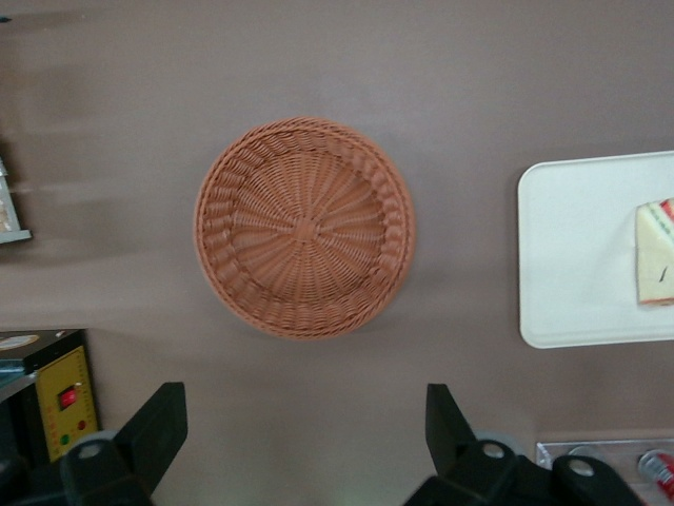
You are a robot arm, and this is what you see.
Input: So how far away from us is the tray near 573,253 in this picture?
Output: around 22.7 in
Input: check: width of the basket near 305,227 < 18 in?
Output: yes
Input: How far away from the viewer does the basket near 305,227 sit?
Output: around 22.8 in
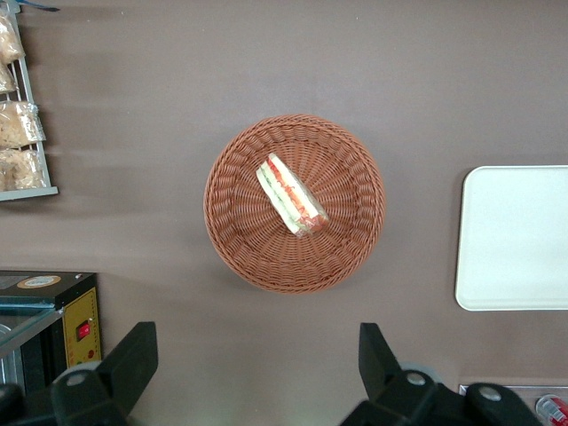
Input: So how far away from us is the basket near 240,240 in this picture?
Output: around 23.9 in
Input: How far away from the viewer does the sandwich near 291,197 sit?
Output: around 19.7 in
